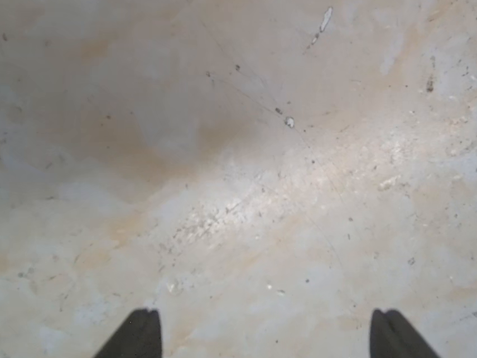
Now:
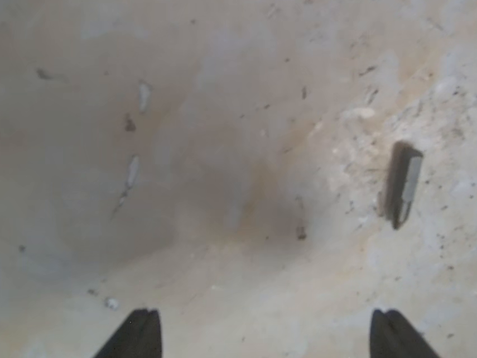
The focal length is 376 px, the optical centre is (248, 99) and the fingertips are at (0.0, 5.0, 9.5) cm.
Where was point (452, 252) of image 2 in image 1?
out of view
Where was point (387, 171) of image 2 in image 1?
out of view
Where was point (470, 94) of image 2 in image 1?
out of view
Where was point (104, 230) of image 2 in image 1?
[297, 62]
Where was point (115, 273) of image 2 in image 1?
[297, 98]
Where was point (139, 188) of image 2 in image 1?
[328, 33]
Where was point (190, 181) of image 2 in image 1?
[363, 33]
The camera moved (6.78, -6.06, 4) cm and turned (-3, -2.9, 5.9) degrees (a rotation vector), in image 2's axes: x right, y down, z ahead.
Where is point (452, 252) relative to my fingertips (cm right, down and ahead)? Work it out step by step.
In image 1: out of view, so can't triangulate
Depth by eye ≈ 12.2 cm
Right of the camera ≈ 6.6 cm
Down from the camera ≈ 4.7 cm
Offset = (right, down, depth) − fingertips = (6.6, 4.7, 12.2) − (0.0, 5.0, 9.5) = (6.6, -0.3, 2.7) cm
Between the fingers? no
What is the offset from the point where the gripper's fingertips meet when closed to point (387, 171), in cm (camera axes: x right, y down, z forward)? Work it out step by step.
In image 1: out of view, so can't triangulate
Depth by eye ≈ 11.3 cm
Right of the camera ≈ 4.2 cm
Down from the camera ≈ 2.0 cm
Offset = (right, down, depth) − fingertips = (4.2, 2.0, 11.3) − (0.0, 5.0, 9.5) = (4.2, -3.0, 1.8) cm
Between the fingers? no
